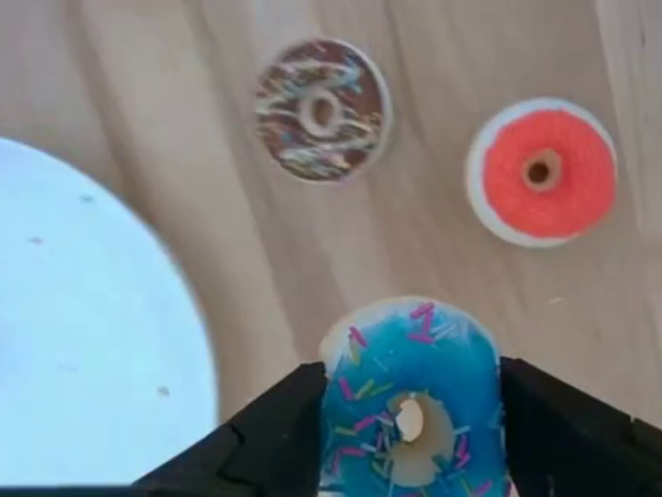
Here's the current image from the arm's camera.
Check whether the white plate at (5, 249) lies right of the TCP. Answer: No.
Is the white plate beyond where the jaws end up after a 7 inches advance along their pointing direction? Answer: No.
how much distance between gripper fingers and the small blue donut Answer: ~0.7 inches.
